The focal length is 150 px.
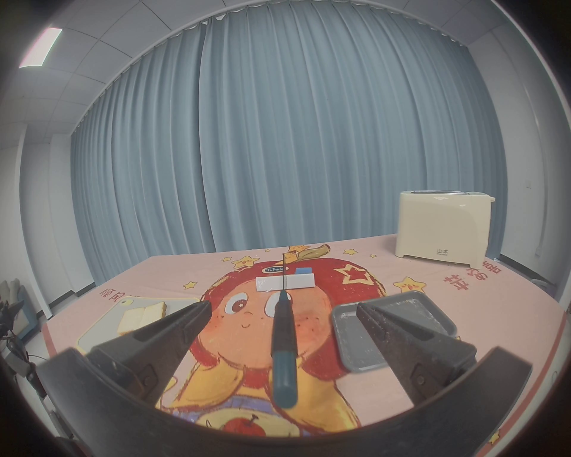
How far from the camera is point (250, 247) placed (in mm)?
1077

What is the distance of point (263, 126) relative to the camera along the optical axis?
2.888 ft

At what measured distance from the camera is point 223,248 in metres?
1.068

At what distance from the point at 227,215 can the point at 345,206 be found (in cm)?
81.3

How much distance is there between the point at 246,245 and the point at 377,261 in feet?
2.866

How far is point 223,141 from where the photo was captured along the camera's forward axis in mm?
922

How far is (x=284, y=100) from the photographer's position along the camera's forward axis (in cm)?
82.1

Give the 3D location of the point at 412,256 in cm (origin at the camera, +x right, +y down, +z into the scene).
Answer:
(32.4, 7.1, 32.3)

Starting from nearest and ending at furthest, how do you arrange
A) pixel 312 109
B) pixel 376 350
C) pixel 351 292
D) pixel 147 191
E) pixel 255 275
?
pixel 376 350 < pixel 351 292 < pixel 255 275 < pixel 312 109 < pixel 147 191

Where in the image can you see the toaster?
(446,225)

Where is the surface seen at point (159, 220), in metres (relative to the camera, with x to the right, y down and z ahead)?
(-1.102, -0.071, 1.121)

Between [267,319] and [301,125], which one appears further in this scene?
[301,125]

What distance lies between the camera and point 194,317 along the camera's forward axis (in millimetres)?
76

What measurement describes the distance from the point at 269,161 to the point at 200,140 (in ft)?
1.642

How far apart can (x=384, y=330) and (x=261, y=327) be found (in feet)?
0.629

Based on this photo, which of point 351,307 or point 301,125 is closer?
point 351,307

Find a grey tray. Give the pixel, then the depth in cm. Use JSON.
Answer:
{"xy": [355, 338], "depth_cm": 15.5}

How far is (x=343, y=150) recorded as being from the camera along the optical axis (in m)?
0.889

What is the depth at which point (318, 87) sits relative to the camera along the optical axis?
2.557 feet
